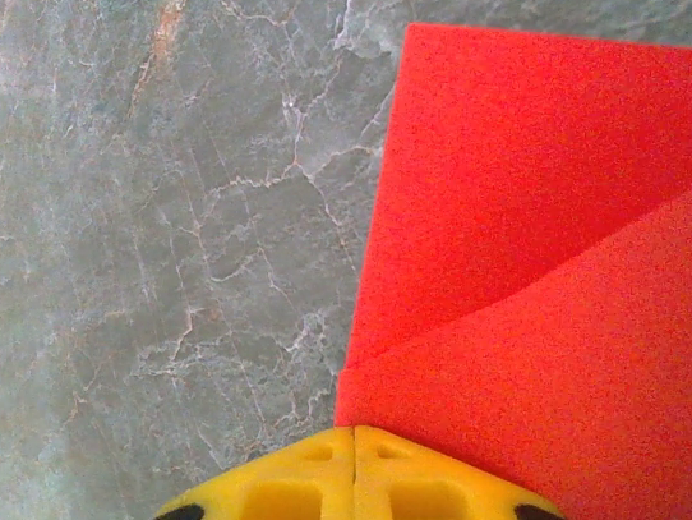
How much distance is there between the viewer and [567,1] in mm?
61

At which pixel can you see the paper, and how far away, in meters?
(558, 268), 0.063 meters

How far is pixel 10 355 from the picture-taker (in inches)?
10.47

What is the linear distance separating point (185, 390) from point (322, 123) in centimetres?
8.7

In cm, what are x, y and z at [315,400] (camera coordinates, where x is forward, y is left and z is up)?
(10.2, 0.6, -2.9)

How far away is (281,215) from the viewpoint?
10.3cm

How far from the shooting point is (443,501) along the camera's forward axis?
0.07m

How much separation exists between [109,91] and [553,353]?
0.477 feet

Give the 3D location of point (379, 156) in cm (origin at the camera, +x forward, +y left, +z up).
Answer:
(8.4, -0.6, 1.7)

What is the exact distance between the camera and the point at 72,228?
0.605 ft

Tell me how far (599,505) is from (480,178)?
1.78 inches

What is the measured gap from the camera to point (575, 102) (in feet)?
0.20

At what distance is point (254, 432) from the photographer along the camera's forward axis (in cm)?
11.9

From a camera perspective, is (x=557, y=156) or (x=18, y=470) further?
(x=18, y=470)

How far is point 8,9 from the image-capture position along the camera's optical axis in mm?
205

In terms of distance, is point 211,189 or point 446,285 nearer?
point 446,285

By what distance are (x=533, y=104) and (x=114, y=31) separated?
0.428ft

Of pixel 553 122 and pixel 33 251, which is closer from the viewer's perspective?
pixel 553 122
